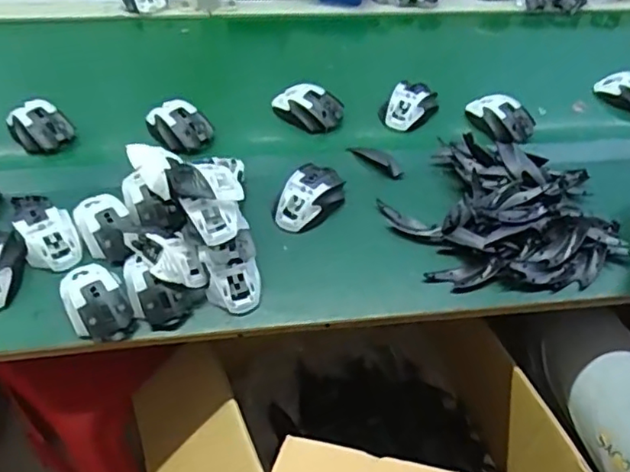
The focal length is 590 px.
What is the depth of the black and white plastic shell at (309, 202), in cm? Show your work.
Opposite edges: (276, 225), (336, 172)
True size ≈ 11.1 cm
Apparent size = √((336 - 276)² + (225 - 172)²) = 80 px
Depth = focal length · true size / apparent size = 590 · 11.1 / 80 = 81.9 cm
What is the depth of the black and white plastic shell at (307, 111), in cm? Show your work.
Opposite edges: (277, 95), (340, 125)
True size ≈ 11.2 cm
Apparent size = √((340 - 277)² + (125 - 95)²) = 70 px
Depth = focal length · true size / apparent size = 590 · 11.2 / 70 = 94.4 cm
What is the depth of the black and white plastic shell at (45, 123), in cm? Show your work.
Opposite edges: (22, 103), (59, 152)
True size ≈ 8.9 cm
Apparent size = √((59 - 22)² + (152 - 103)²) = 61 px
Depth = focal length · true size / apparent size = 590 · 8.9 / 61 = 86.1 cm
